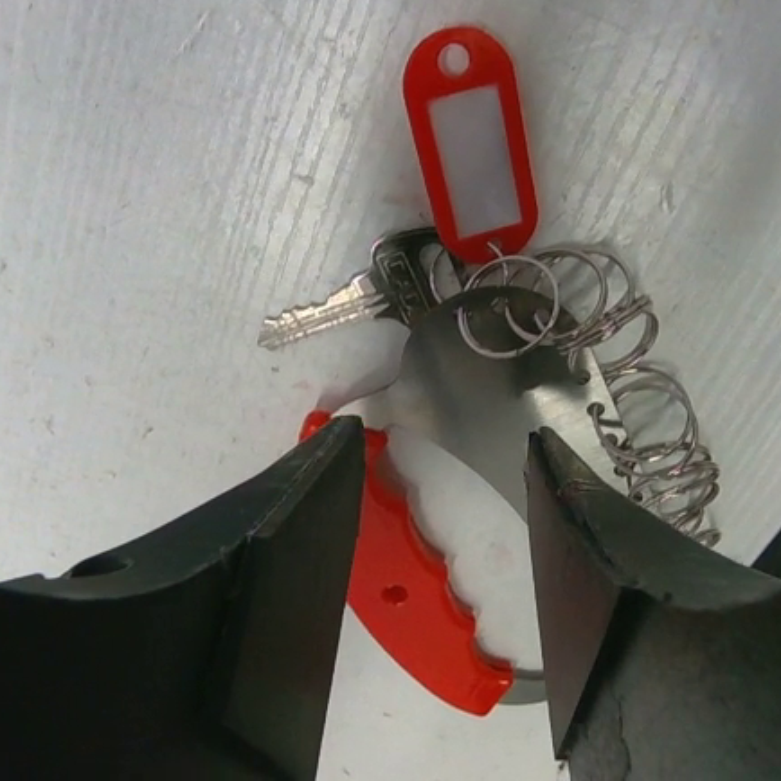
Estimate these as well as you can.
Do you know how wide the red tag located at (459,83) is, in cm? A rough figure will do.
Approximately 2 cm.

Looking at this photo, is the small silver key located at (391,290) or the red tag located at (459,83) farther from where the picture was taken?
Farther: the small silver key

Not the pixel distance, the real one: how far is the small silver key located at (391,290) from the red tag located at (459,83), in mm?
Just about 47 mm.

